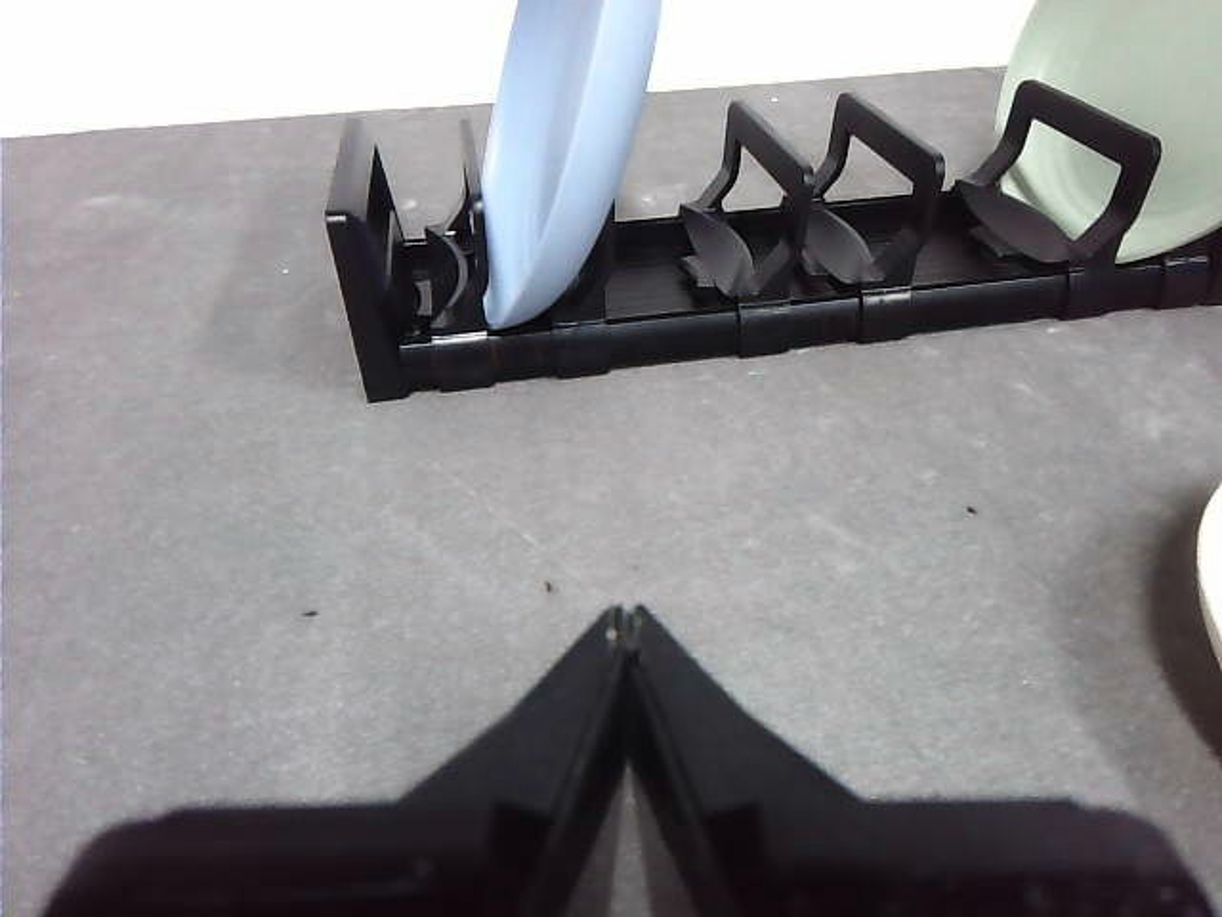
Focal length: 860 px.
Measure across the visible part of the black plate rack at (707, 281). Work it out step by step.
Actual span ≈ 33.9 cm
Edges: (337, 264), (1156, 168)
Span in the image = √((1156 - 337)² + (264 - 168)²) = 825 px
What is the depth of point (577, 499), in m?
0.307
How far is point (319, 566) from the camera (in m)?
0.282
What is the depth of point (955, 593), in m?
0.271
